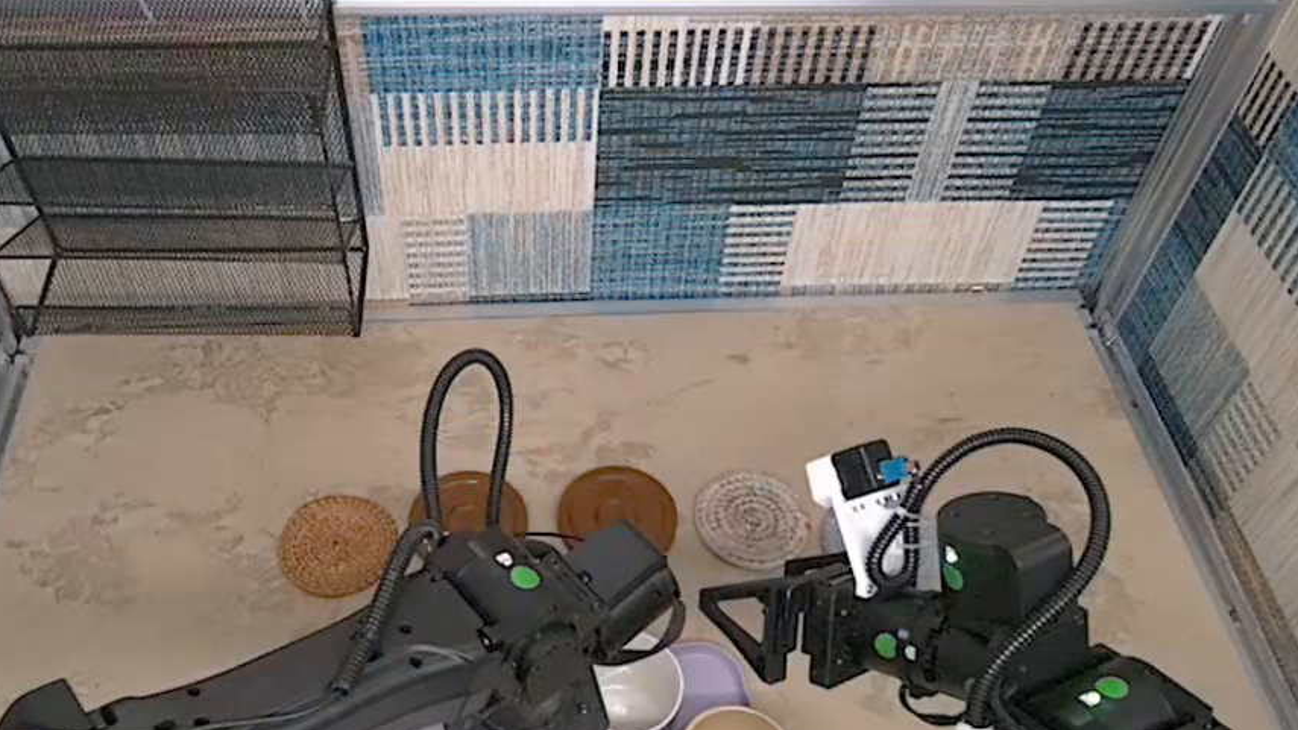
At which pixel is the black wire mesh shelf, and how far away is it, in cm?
(114, 155), 111.1 cm
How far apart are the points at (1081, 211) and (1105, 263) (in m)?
0.072
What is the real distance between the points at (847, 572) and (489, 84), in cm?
58.2
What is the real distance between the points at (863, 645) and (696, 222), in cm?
59.5
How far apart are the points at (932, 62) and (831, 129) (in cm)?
10.6
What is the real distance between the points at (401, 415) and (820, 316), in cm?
46.0
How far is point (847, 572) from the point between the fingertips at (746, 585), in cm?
10.2
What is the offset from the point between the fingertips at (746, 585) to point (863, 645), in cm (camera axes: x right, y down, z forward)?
5.2, 2.3, -9.6
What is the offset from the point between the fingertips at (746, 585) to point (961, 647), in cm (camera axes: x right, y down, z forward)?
9.5, 1.5, -14.1
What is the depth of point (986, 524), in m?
0.629
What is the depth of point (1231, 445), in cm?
106.9
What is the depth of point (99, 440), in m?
1.125
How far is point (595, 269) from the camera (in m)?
1.235
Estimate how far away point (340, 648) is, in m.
0.520
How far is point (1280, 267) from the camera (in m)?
0.993
